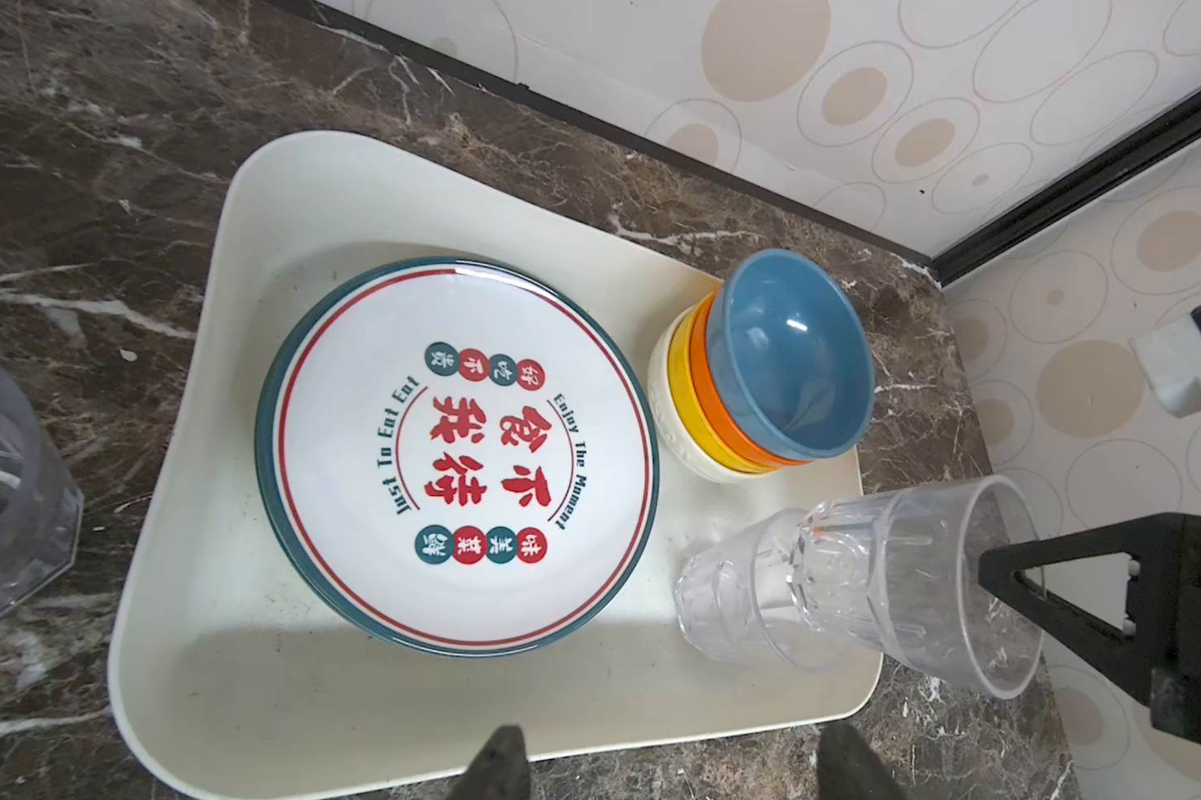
- the white plate at pixel <463, 525>_width: 20cm
